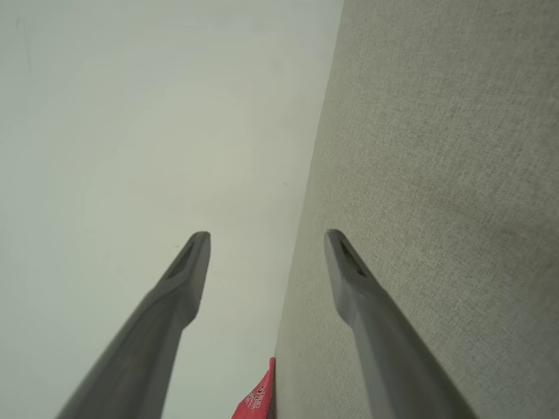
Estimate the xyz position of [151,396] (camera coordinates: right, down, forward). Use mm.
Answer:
(-29, 42, 60)

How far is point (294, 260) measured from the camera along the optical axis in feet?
1.569

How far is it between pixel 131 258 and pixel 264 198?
37.6cm

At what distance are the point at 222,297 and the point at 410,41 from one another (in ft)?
2.425

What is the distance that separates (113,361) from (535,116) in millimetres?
181

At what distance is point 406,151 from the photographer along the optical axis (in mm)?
207

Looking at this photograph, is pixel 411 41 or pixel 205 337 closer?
pixel 411 41

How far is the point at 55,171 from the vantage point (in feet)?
1.964

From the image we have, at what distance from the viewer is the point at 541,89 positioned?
0.124 meters

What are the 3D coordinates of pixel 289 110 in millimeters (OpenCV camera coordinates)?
(21, -201, 597)

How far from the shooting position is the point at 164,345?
2.75 inches

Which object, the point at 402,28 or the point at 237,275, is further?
the point at 237,275

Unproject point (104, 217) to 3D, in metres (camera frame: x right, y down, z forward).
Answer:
(-0.409, 0.020, 0.657)

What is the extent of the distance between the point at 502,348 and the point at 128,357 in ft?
0.541

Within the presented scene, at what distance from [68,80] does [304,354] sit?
632mm

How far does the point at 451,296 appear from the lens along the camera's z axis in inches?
6.34

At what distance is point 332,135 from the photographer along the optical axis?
0.355m

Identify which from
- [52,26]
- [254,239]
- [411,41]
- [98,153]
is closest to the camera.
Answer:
[411,41]

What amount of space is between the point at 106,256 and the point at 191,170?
325mm

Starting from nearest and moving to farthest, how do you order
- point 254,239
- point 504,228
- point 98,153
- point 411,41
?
point 504,228
point 411,41
point 98,153
point 254,239

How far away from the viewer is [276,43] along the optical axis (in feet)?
1.784

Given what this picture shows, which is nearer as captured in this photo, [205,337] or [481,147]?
[481,147]

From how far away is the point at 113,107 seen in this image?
0.561 metres
